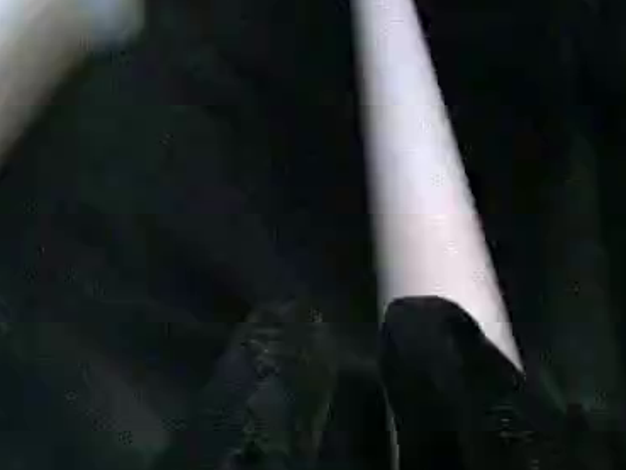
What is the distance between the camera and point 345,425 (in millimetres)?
203

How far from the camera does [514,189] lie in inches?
10.78

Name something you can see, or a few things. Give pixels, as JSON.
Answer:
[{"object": "loose leg", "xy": [408, 148]}]

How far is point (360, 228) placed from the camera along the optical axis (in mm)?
254

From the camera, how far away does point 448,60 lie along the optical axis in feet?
1.106

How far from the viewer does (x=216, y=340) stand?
0.709 feet

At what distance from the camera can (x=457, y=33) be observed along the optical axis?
14.05 inches

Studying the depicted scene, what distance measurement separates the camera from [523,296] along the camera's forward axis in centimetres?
23.5

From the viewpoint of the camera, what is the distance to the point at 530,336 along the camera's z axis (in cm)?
22.3
